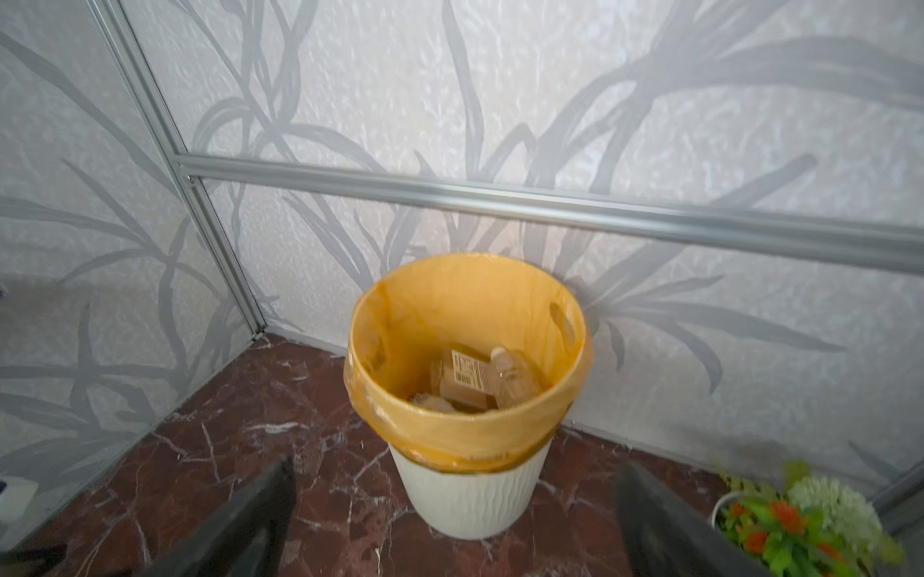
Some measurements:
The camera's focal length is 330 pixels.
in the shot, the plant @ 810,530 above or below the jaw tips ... below
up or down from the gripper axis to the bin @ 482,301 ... down
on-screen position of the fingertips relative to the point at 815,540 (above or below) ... above
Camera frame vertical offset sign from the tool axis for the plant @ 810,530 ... down
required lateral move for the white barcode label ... right
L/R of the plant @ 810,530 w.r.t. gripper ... right
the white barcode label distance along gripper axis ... 0.328 m
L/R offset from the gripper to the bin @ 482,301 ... 0.057 m right
